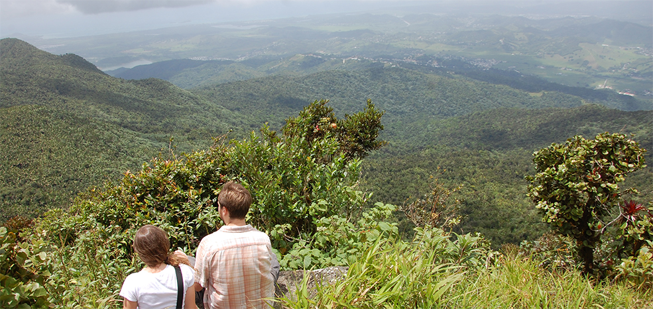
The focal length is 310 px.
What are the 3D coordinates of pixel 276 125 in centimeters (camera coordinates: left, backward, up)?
(1139, -7194, 668)

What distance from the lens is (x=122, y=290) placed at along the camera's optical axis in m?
1.59

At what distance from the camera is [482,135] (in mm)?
61625

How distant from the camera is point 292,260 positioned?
2.40 metres

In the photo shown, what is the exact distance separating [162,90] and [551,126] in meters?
78.7

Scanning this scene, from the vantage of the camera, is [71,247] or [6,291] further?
[71,247]

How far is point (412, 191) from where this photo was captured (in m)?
25.1

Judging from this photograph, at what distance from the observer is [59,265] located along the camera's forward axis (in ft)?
7.91

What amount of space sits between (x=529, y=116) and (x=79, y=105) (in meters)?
80.4

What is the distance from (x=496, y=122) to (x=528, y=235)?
2253 inches

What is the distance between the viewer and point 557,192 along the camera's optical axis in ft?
11.3

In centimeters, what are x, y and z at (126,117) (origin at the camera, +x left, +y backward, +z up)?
(3199, -5019, 593)

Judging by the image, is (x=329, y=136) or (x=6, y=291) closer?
(x=6, y=291)

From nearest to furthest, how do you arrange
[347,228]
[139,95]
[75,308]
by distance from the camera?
[75,308], [347,228], [139,95]

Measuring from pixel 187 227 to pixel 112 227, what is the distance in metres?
0.82

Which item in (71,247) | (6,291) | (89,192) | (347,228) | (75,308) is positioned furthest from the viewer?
(89,192)

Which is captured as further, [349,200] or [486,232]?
[486,232]

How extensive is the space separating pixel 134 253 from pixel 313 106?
2815 mm

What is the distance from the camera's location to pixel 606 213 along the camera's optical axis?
11.3 ft

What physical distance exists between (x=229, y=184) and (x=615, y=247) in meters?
4.15

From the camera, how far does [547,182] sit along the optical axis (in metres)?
3.69

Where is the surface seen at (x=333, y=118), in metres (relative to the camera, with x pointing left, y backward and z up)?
(-0.10, -4.48, 0.51)

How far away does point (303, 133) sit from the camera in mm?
3844
